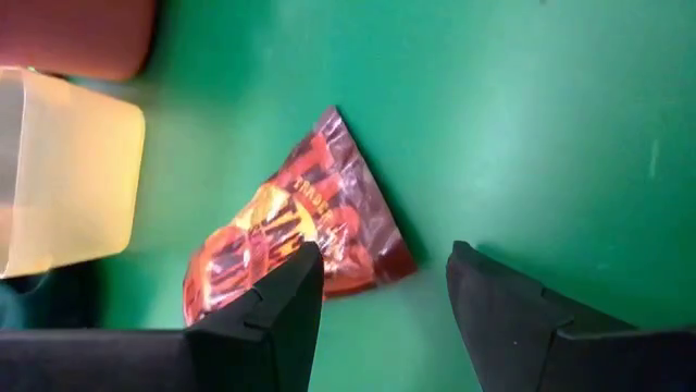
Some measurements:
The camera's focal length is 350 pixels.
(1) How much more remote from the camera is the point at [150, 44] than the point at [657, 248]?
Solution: The point at [150, 44] is farther by 15.4 cm.
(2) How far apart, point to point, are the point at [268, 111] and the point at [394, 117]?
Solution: 7.5 cm or so.
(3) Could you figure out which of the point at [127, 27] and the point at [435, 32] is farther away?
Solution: The point at [127, 27] lies farther out.
